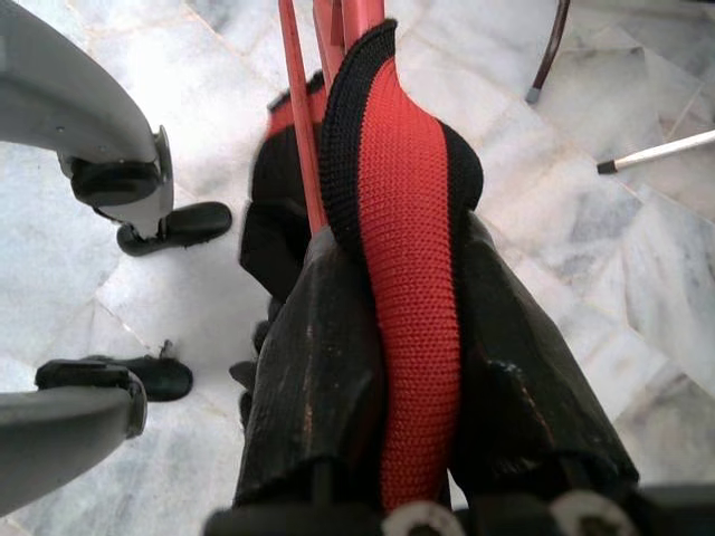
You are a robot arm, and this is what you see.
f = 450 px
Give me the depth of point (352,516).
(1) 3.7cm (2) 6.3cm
(2) 6.3cm
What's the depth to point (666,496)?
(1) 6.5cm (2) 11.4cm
(1) 6.5cm
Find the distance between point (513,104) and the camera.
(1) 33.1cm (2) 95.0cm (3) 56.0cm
(2) 95.0cm
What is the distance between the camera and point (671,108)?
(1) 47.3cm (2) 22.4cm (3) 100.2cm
(3) 100.2cm
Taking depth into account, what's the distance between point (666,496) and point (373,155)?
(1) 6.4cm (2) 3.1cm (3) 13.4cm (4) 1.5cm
(1) 6.4cm
